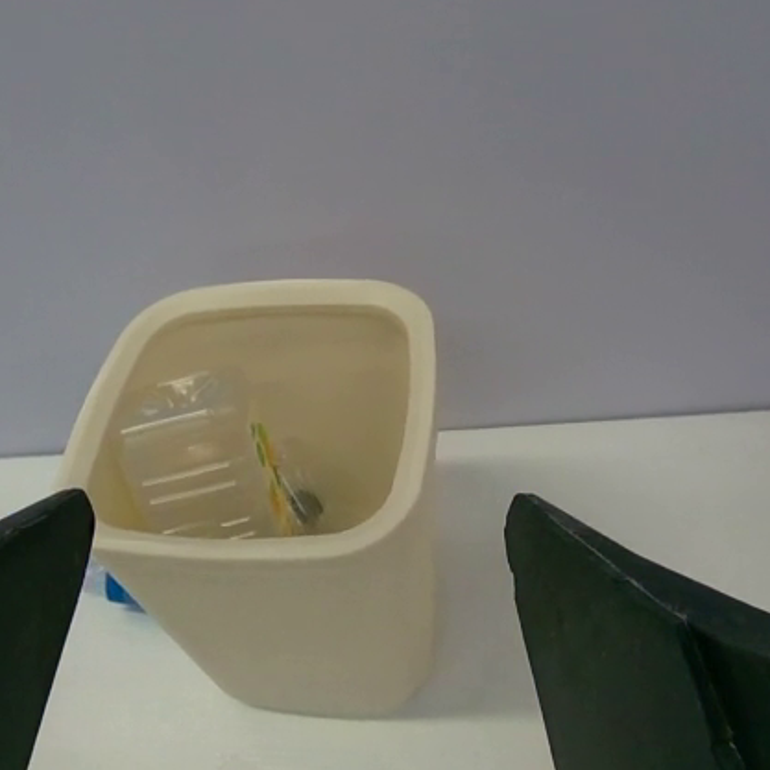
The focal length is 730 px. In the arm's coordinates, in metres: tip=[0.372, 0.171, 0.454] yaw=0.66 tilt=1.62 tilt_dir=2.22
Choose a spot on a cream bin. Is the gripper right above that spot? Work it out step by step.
Cream bin: at (325, 617)
Where the gripper would land: below the image
Offset right in the image ≈ -0.042 m
Offset up in the image ≈ 0.099 m
Image right, in the arm's axes = (cos(yaw), sin(yaw)) = (cos(0.66), sin(0.66)) = (0.790, 0.613)
Image up, in the arm's axes = (-sin(yaw), cos(yaw)) = (-0.613, 0.790)
Move = offset right · image right + offset up · image up = -0.042 · (0.790, 0.613) + 0.099 · (-0.613, 0.790) = (-0.094, 0.052) m
New position = tip + move = (0.372, 0.171) + (-0.094, 0.052) = (0.278, 0.223) m
Distance to move = √((-0.094)² + 0.052²) = 0.107 m
Lined up (within 0.02 m)? 0.107 ≥ 0.02, so no
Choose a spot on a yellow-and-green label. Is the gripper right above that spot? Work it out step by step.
Yellow-and-green label: at (270, 471)
Where the gripper would land: below the image
Offset right in the image ≈ -0.080 m
Offset up in the image ≈ 0.208 m
Image right, in the arm's axes = (cos(yaw), sin(yaw)) = (cos(0.66), sin(0.66)) = (0.790, 0.613)
Image up, in the arm's axes = (-sin(yaw), cos(yaw)) = (-0.613, 0.790)
Move = offset right · image right + offset up · image up = -0.080 · (0.790, 0.613) + 0.208 · (-0.613, 0.790) = (-0.191, 0.115) m
New position = tip + move = (0.372, 0.171) + (-0.191, 0.115) = (0.181, 0.286) m
Distance to move = √((-0.191)² + 0.115²) = 0.223 m
Lined up (within 0.02 m)? 0.223 ≥ 0.02, so no
